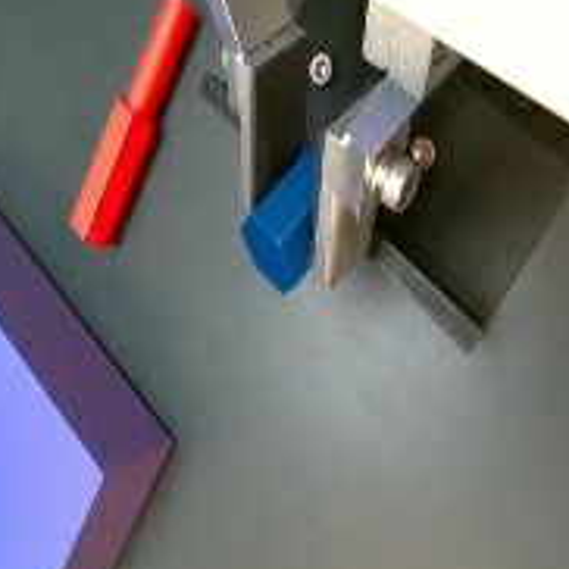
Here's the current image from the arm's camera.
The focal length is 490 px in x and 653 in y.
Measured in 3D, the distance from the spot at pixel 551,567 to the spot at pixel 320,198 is 146 mm.
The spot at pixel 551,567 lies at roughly 184 mm from the camera.
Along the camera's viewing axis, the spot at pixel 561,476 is 184 mm out.
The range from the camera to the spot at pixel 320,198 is 130 mm.
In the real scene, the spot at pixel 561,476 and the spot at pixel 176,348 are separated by 175 mm, point to point.
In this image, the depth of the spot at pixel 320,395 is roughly 220 mm.
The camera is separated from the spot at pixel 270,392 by 229 mm.
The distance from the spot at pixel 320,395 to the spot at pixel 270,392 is 25 mm.
